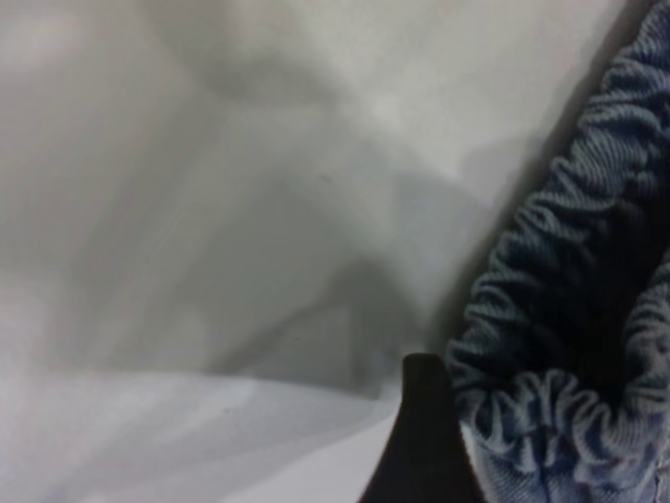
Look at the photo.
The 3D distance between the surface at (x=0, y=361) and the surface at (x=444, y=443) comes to 7.2cm.
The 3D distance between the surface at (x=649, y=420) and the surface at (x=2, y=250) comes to 11.2cm.
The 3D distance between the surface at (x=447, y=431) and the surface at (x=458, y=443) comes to 0.3cm.
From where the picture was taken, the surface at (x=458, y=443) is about 9.4cm away.
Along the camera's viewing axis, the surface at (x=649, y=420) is 11.5cm out.
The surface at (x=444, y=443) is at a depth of 9.3cm.
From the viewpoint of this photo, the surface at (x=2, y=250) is 9.9cm away.
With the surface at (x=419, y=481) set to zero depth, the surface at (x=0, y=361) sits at 2.1cm.
